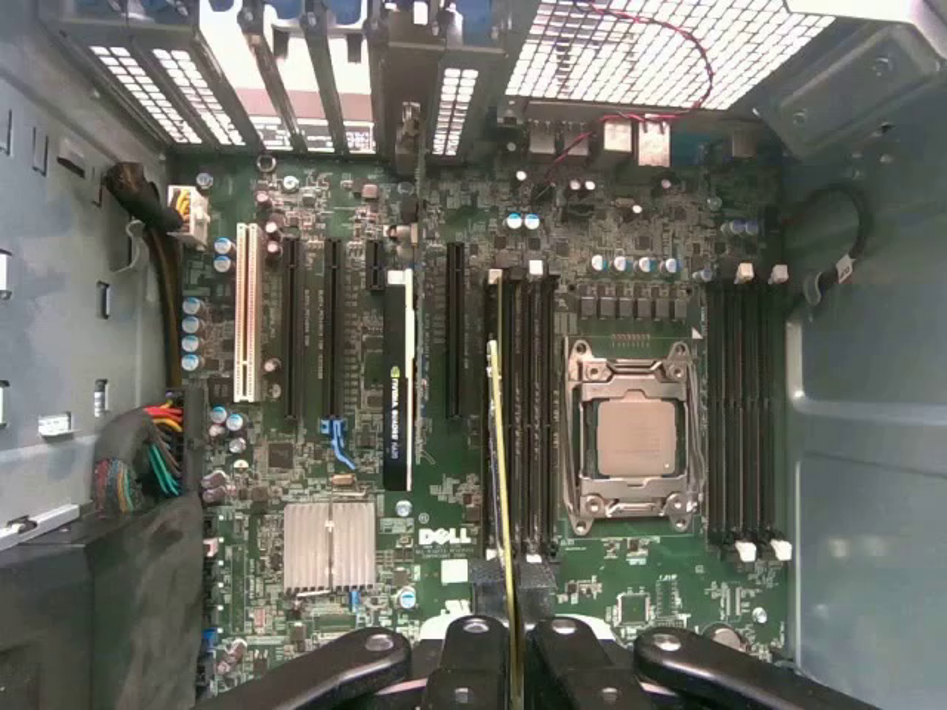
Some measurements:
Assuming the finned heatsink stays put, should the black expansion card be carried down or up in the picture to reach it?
down

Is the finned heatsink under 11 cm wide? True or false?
True

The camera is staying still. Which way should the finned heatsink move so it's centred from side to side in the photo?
right

